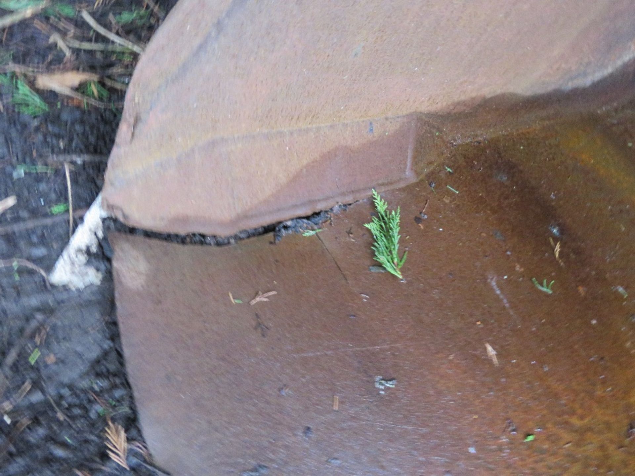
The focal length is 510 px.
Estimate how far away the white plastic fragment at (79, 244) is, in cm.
29.7
